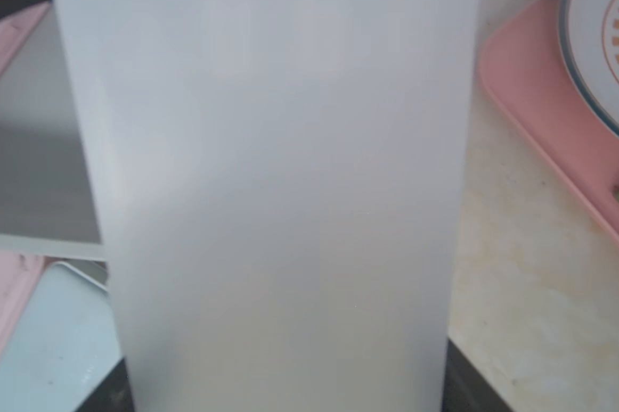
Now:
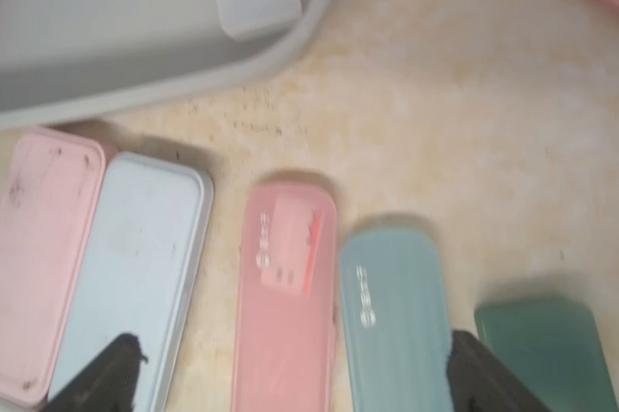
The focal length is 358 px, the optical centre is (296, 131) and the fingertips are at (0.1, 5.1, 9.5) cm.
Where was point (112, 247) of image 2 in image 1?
[26, 369]
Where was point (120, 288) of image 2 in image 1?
out of view
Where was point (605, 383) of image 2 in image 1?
out of view
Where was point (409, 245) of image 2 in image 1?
out of view
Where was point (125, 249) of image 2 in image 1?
[40, 375]
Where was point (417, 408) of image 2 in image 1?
out of view
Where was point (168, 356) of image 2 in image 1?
out of view
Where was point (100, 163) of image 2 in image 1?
[35, 266]
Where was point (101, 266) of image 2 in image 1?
[8, 383]
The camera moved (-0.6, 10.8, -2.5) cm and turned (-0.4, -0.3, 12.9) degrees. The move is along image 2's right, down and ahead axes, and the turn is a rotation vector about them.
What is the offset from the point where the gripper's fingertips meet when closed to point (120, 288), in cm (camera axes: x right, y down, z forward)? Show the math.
In image 1: out of view, so can't triangulate
Depth ≈ 27.9 cm
Right of the camera ≈ -13.7 cm
Down from the camera ≈ 11.4 cm
From the fingertips = (right, down, depth) - fingertips = (-13.7, 11.4, 27.9) - (0.1, 5.1, 9.5) = (-13.8, 6.3, 18.4) cm
Between the fingers? no
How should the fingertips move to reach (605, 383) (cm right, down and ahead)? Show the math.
In image 1: out of view, so can't triangulate
Depth ≈ 22.6 cm
Right of the camera ≈ 19.6 cm
Down from the camera ≈ 14.8 cm
From the fingertips = (right, down, depth) - fingertips = (19.6, 14.8, 22.6) - (0.1, 5.1, 9.5) = (19.5, 9.7, 13.1) cm
Between the fingers? no
